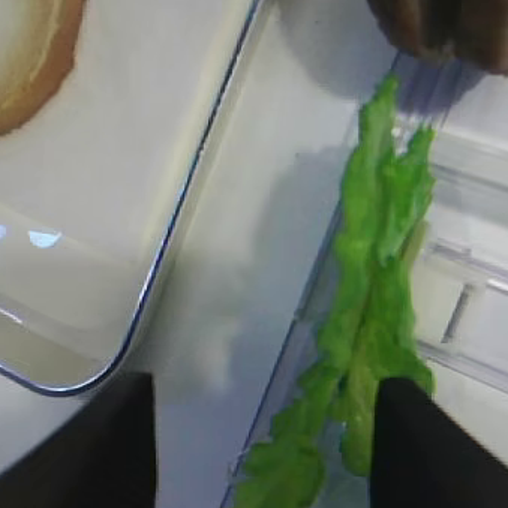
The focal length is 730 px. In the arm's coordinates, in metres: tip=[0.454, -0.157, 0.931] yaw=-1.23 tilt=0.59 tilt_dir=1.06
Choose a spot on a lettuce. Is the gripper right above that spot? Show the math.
Lettuce: at (367, 318)
Where the gripper would land: (421, 362)
Offset right in the image ≈ 0.009 m (measured in the arm's xy plane; from this camera angle, the point appears left of the landing spot)
Offset up in the image ≈ 0.015 m
Image right, in the arm's axes = (cos(yaw), sin(yaw)) = (cos(-1.23), sin(-1.23)) = (0.334, -0.942)
Image up, in the arm's axes = (-sin(yaw), cos(yaw)) = (0.942, 0.334)
Move = offset right · image right + offset up · image up = 0.009 · (0.334, -0.942) + 0.015 · (0.942, 0.334) = (0.017, -0.003) m
Goal = tip + move = (0.454, -0.157) + (0.017, -0.003) = (0.471, -0.160) m
Length of the move = √(0.017² + (-0.003)²) = 0.017 m
Lined up (within 0.02 m)? 0.017 < 0.02, so yes
